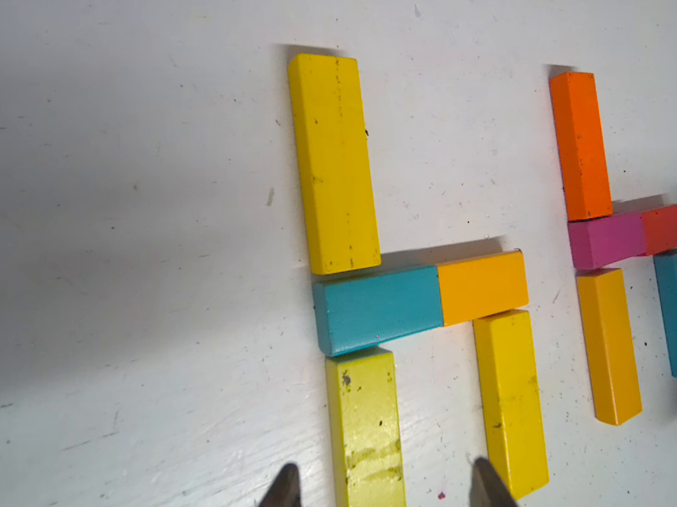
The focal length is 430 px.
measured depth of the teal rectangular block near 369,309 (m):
0.191
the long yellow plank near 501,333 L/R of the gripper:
right
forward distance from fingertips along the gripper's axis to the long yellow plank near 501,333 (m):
0.120
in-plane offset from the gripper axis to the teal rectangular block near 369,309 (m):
left by 0.005, down by 0.026
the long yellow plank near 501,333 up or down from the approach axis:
down
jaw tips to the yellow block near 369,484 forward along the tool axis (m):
0.059
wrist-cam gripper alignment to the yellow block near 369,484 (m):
left by 0.005, down by 0.087
